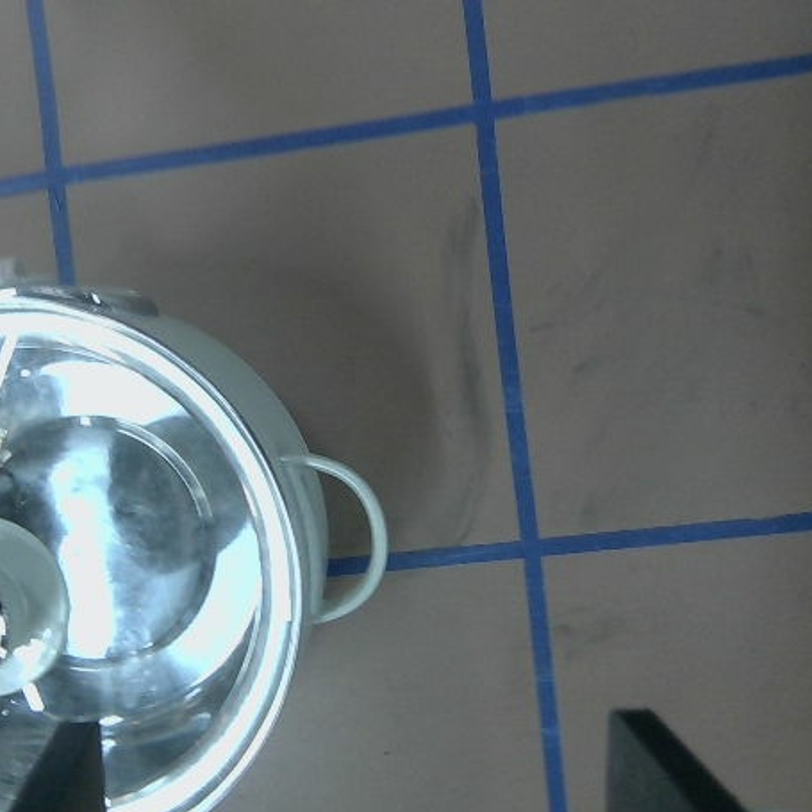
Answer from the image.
Aiming the tool tip at the lid at <20, 409> without moving forward requires 5.4 inches left and 1.8 inches up.
The gripper's remaining advance to be level with the lid at <20, 409> is 8.9 inches.
